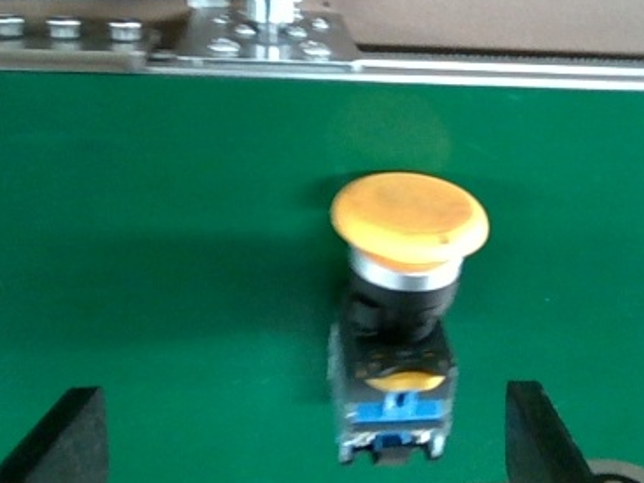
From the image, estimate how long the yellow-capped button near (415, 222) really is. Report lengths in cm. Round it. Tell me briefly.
I make the yellow-capped button near (415, 222) about 4cm.

